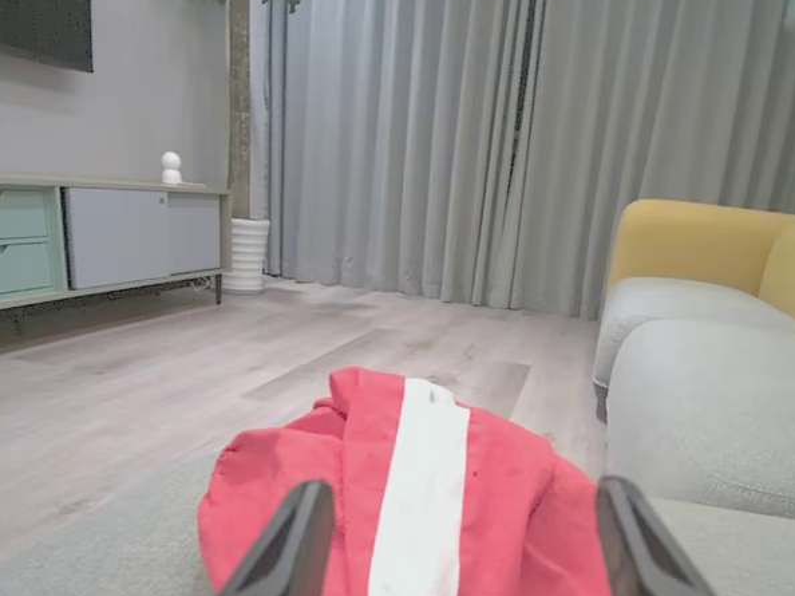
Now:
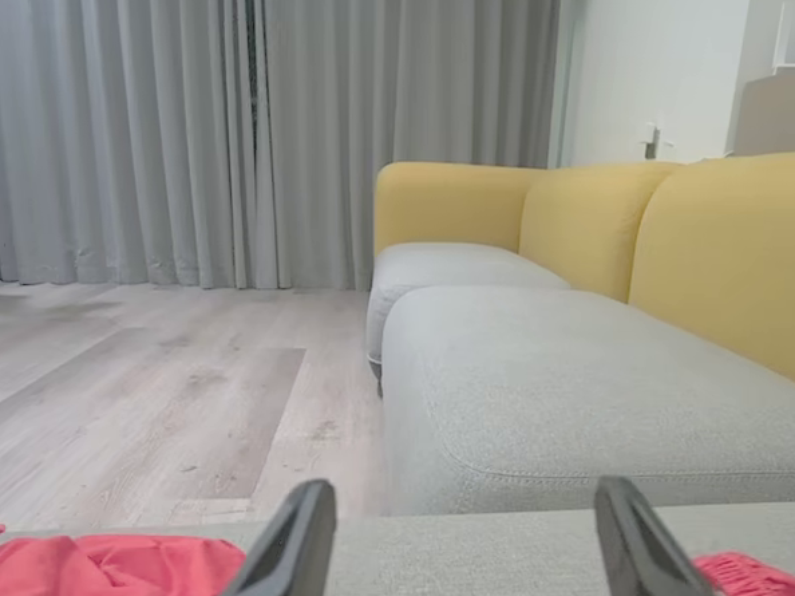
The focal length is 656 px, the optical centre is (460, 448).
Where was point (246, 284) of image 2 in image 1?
[481, 302]
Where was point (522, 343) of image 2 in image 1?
[769, 379]
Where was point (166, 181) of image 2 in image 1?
[428, 203]
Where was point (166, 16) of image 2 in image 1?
[452, 57]
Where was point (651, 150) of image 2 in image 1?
out of view
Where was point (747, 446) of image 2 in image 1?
out of view
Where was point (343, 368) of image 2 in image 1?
[564, 388]
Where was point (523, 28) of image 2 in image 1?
out of view
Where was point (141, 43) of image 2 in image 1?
[427, 81]
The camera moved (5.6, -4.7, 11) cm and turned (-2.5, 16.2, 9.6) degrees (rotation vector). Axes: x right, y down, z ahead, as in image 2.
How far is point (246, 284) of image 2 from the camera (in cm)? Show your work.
Match in image 1: (481, 302)
Lens distortion: small
With the camera's turn undone = (481, 302) rotated by (2.5, -16.2, -9.6) degrees = (263, 280)
Parallax in x = 263 - 246 = 17 px
Pixels from centre = 263 - 460 = -197 px
Depth = (focal length * move right - pixels from centre * move ahead) / parallax = (656 * 5.6 - (-197) * 11) / 17 = (3673.6 - (-2167)) / 17 = 5840.6 / 17 = 343.6 cm
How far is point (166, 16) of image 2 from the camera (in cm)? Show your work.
Match in image 1: (452, 57)
Lens distortion: too large to triangulate
Depth ~ 297.9 cm
